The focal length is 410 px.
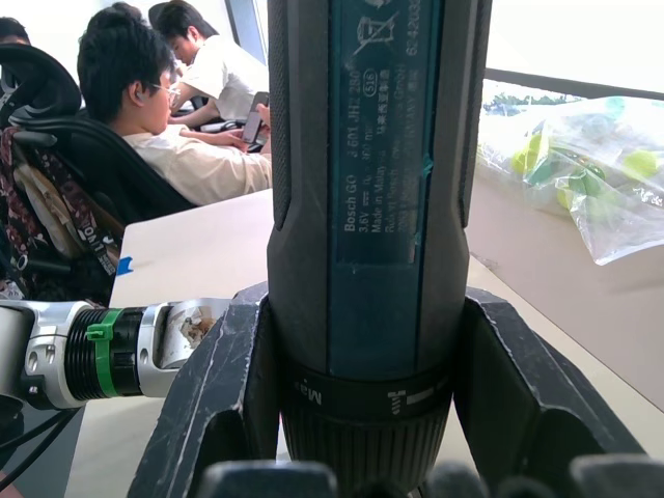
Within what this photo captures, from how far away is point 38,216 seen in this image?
885 mm

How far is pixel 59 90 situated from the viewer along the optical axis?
862mm

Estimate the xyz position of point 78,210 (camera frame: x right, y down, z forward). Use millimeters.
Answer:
(-572, -85, 900)

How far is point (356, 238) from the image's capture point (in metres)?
0.062

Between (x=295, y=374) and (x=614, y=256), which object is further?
(x=614, y=256)

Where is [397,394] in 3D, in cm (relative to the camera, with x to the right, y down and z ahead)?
(1.1, 2.6, 7.0)

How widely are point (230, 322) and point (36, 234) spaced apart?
1.051 m

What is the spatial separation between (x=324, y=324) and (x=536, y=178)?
0.511 meters

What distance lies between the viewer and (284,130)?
6.3 cm

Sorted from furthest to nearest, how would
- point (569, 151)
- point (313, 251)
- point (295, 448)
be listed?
point (569, 151)
point (295, 448)
point (313, 251)

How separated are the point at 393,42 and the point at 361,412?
0.060 m

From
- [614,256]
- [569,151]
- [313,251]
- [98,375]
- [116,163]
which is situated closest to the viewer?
[313,251]

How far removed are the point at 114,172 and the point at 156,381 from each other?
0.788 metres

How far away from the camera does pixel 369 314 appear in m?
0.065

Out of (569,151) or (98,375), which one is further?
(569,151)

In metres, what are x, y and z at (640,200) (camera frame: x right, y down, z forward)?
(0.297, -0.046, 0.388)

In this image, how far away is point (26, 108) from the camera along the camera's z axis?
860 mm

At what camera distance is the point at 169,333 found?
0.239 metres

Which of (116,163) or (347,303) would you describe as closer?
(347,303)

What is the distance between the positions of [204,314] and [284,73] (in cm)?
20.8

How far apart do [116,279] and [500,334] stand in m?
0.532

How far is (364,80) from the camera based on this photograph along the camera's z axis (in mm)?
57

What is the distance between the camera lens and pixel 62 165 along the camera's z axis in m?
0.867
